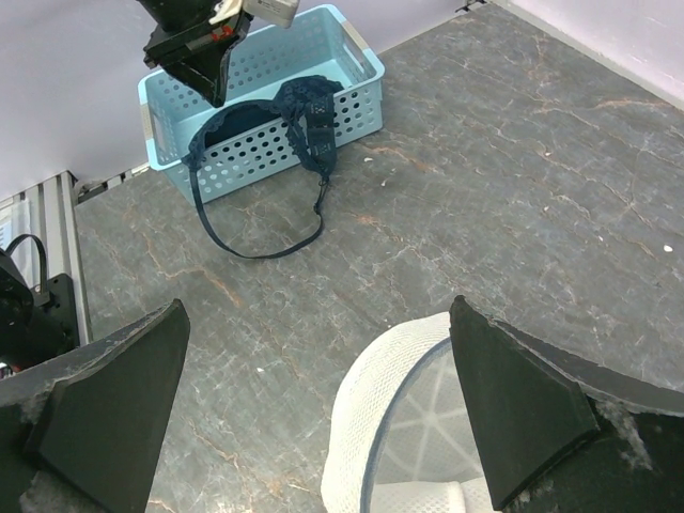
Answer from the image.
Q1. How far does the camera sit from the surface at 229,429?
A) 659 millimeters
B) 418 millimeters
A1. B)

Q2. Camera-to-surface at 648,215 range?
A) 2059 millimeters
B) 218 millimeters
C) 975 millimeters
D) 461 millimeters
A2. D)

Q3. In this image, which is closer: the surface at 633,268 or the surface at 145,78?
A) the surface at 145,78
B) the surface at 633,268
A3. B)

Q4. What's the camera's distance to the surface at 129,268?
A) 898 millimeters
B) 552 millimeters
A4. B)

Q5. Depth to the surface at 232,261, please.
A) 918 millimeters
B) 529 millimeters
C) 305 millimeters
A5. B)

